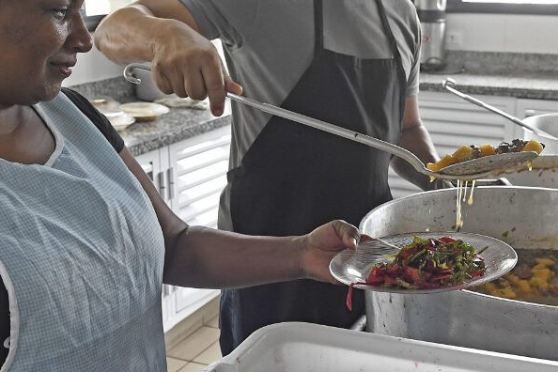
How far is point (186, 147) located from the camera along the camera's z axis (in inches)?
137

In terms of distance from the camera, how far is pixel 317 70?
192cm

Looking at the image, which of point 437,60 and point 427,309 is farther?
point 437,60

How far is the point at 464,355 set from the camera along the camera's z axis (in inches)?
41.1

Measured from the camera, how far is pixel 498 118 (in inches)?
159

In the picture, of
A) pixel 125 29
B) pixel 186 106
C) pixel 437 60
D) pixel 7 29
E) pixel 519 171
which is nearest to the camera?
pixel 7 29

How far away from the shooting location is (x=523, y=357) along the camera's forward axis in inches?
41.4

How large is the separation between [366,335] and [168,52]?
0.64m

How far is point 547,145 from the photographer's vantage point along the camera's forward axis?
2247mm

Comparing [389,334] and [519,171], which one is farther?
[519,171]

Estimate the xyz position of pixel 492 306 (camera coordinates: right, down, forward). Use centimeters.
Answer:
(30, 17, 112)

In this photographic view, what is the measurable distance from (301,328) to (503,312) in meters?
0.28

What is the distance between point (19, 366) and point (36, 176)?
25 centimetres

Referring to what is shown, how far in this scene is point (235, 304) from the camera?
6.54ft

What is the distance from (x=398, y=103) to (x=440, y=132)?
7.02 ft

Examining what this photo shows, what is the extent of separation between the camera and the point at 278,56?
1.91 metres

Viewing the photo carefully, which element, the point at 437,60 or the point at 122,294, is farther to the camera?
the point at 437,60

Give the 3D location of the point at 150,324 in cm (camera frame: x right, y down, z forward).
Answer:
(-19, 21, 124)

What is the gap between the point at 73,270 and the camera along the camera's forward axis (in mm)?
1088

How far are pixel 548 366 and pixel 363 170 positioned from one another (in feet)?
3.33

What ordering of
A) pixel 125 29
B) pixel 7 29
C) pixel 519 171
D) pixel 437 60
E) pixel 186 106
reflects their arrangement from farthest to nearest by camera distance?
pixel 437 60
pixel 186 106
pixel 519 171
pixel 125 29
pixel 7 29

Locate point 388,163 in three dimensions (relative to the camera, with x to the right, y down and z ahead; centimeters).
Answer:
(28, -6, 203)

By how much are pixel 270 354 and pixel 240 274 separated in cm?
30
